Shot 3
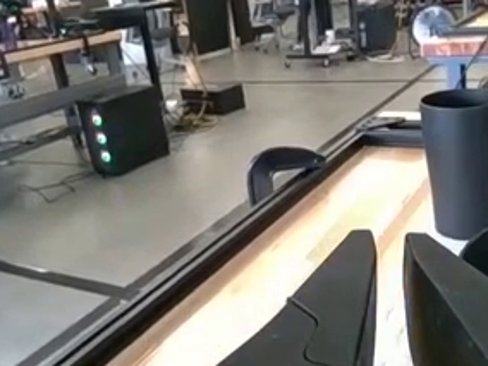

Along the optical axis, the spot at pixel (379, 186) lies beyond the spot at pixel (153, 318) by 19.4 cm.
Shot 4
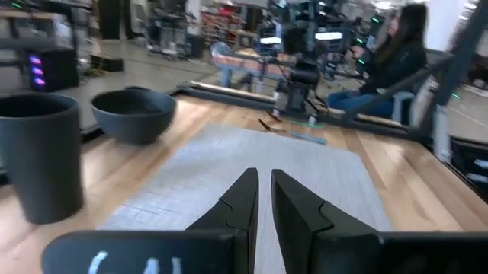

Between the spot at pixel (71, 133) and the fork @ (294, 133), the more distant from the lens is the fork @ (294, 133).
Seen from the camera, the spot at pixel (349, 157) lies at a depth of 56.1 cm.
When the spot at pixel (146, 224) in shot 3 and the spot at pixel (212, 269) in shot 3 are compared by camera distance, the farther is the spot at pixel (146, 224) in shot 3.
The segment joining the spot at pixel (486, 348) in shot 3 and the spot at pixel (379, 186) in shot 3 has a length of 64.3 cm.
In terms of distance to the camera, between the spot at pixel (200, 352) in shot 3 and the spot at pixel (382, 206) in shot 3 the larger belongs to the spot at pixel (382, 206) in shot 3.
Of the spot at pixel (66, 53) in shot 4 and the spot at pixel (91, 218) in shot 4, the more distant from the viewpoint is the spot at pixel (66, 53) in shot 4.
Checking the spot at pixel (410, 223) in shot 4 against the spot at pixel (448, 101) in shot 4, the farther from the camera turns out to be the spot at pixel (448, 101) in shot 4.
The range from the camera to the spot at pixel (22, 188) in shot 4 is 26.1 cm.
